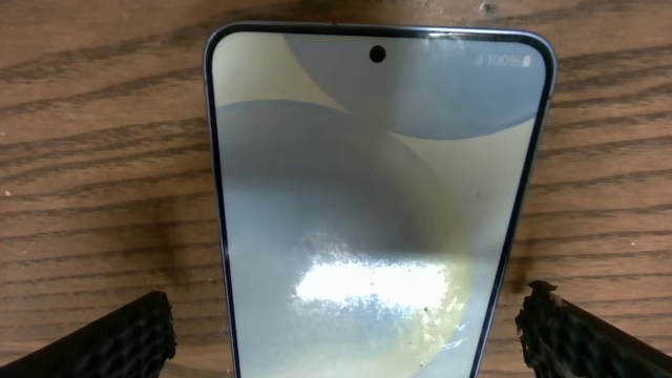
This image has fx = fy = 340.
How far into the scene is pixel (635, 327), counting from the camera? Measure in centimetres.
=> ~11 cm
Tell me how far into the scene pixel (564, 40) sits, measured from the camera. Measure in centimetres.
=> ~8 cm
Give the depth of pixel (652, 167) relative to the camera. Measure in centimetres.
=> ~9 cm
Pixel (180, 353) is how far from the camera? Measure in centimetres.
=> ~8 cm
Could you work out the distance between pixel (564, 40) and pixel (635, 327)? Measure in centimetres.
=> ~9 cm
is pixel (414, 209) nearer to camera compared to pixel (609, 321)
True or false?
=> true
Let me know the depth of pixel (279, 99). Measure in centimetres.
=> ~8 cm
